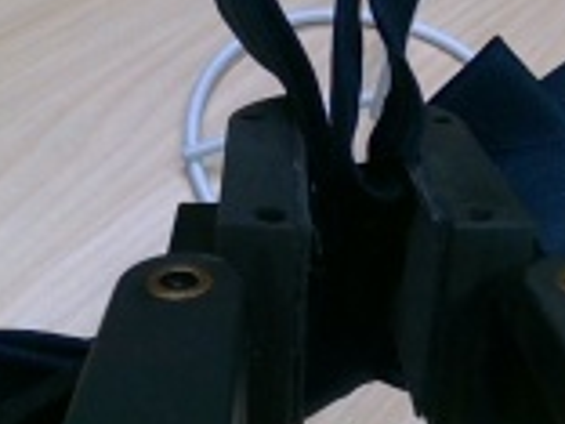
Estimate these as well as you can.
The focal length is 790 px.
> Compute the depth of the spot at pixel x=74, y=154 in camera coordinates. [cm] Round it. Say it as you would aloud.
Twenty-nine centimetres
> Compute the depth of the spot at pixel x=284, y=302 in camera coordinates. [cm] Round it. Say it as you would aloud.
Eight centimetres
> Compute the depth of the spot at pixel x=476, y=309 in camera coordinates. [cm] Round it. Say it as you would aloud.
Eight centimetres
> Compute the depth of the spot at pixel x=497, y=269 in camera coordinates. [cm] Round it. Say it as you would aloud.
Eight centimetres
